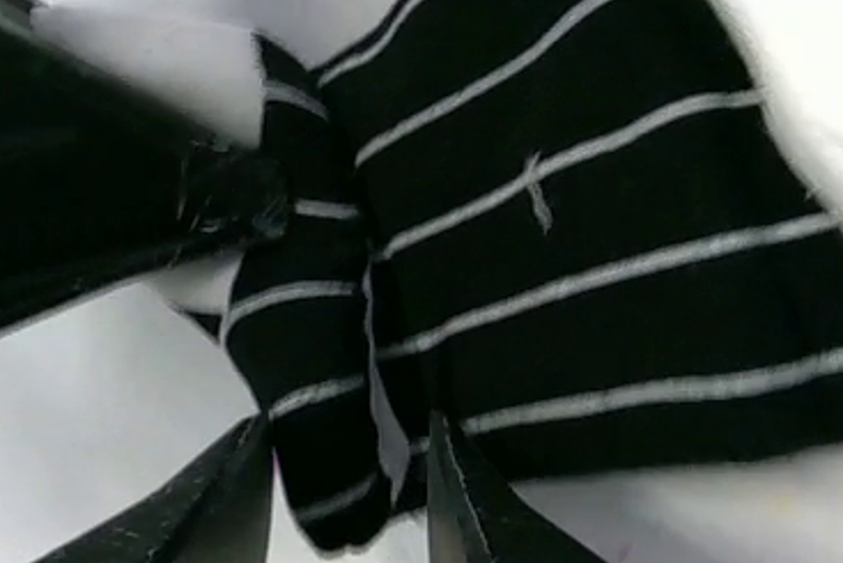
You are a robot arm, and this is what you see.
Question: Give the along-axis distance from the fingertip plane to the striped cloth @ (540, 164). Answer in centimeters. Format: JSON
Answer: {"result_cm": 2.6}

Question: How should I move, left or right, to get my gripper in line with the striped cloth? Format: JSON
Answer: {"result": "right"}

